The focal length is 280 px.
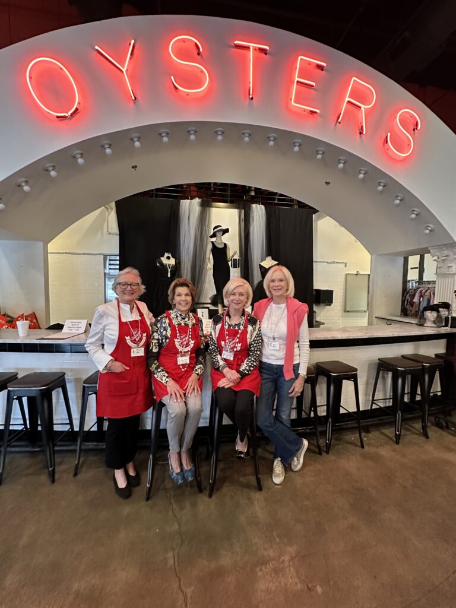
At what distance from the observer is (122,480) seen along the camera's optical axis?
1.80 m

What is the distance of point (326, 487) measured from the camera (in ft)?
6.18

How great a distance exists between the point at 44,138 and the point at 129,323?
5.36 ft

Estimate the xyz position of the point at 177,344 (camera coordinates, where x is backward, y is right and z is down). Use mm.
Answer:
(-1802, -327, 265)

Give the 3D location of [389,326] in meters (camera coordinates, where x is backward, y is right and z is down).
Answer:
(-3.16, 1.85, 0.25)

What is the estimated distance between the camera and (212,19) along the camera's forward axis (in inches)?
84.4

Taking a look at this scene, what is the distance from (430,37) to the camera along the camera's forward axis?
2.73 m

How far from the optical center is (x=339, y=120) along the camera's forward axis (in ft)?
7.88

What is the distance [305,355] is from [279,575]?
3.81ft

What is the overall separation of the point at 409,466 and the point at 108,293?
17.0ft

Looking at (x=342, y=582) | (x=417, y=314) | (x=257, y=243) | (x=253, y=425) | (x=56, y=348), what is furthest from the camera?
(x=257, y=243)

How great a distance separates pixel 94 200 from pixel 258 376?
2709 mm

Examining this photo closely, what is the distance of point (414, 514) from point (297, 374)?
3.45 ft

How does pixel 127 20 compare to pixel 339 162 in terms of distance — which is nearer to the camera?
pixel 127 20

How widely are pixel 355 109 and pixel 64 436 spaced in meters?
3.80

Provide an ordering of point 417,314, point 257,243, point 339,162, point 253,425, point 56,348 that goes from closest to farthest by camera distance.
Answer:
1. point 253,425
2. point 56,348
3. point 339,162
4. point 417,314
5. point 257,243

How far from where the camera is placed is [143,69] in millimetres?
2131

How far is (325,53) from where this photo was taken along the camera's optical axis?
2354 millimetres

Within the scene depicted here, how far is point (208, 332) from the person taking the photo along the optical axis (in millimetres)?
2207

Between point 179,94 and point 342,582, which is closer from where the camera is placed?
point 342,582

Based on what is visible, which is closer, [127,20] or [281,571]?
[281,571]

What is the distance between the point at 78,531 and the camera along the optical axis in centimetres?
154

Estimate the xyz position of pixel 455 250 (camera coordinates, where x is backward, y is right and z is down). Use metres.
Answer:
(-3.24, 2.67, -0.63)
